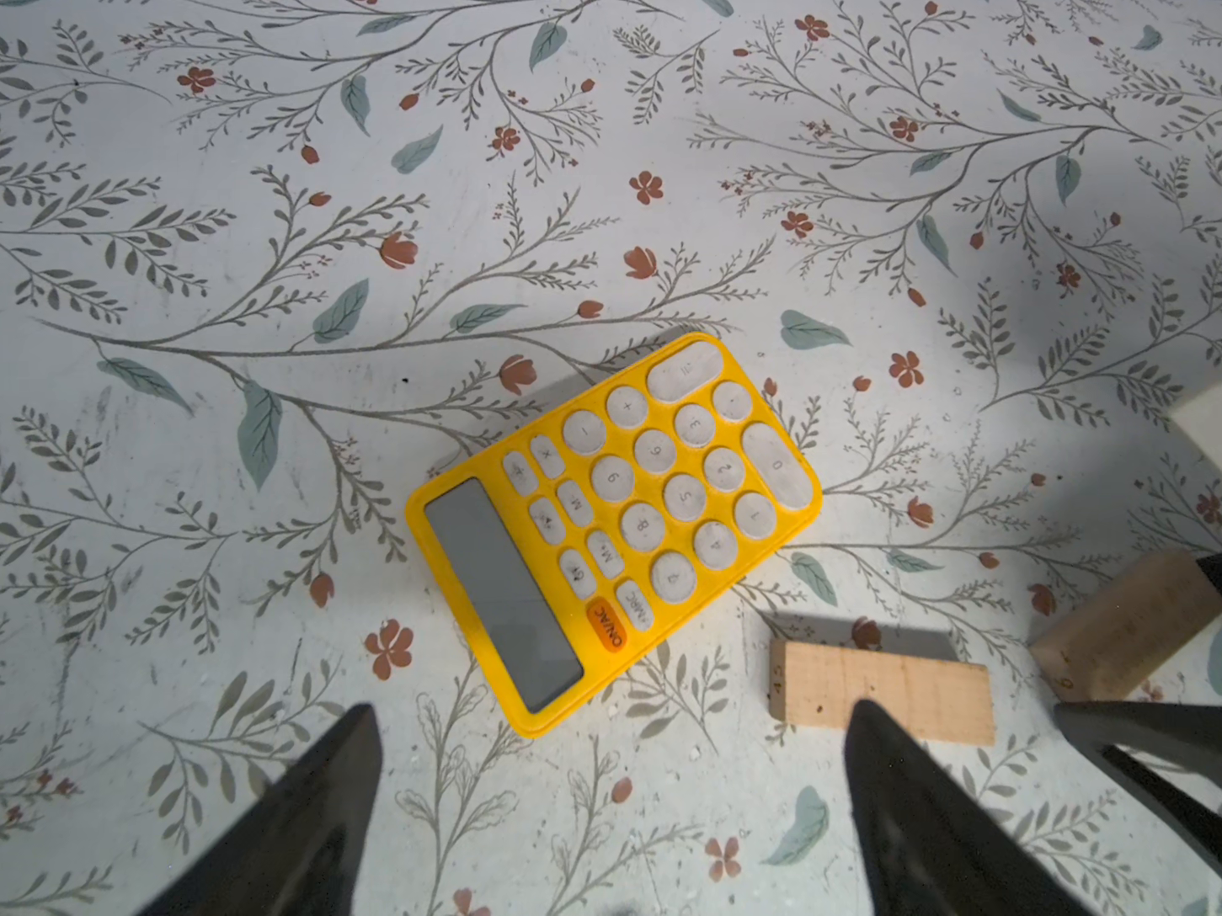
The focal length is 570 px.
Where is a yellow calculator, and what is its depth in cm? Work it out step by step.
Location: (608, 518)
Opposite edges: (460, 625), (775, 415)
Size in the image = √((775 − 460)² + (625 − 415)²) = 379 px
Real size ≈ 13.9 cm
Depth = focal length × real size / size in the image = 570 × 13.9 / 379 = 20.9 cm
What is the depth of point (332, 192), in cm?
25.3
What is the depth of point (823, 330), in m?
0.257
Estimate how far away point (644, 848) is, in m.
0.187
